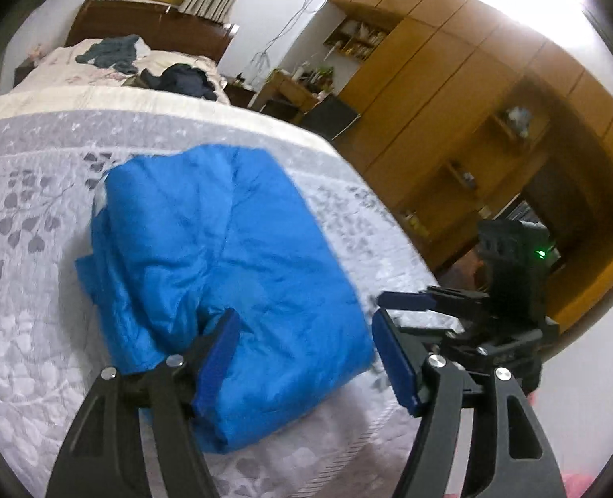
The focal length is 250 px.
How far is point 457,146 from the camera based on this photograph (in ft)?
4.110

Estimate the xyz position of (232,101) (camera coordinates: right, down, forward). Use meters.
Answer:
(-0.798, -1.597, 2.220)

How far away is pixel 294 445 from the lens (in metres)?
0.171

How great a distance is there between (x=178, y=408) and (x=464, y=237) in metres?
2.112

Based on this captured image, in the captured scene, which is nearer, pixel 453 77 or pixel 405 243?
pixel 405 243

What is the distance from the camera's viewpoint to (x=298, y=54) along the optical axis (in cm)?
232.7

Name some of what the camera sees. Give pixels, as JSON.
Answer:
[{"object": "grey leaf-patterned bedspread", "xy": [34, 310]}, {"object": "blue garment", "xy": [225, 278]}]

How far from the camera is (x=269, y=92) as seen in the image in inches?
95.29

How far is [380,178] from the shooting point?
1.649 meters

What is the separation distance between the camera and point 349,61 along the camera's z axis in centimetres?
225.1

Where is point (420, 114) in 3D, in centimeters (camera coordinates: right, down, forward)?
(78.8, -93.4, 137.5)

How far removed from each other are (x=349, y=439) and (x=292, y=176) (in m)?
0.453

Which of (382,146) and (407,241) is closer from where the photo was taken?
(407,241)

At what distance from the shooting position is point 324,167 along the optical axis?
0.615 meters

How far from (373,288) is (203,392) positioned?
357mm

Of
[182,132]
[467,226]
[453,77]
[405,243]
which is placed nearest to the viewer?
[182,132]

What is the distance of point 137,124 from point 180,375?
0.425 meters

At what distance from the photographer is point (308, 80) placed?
8.495 feet
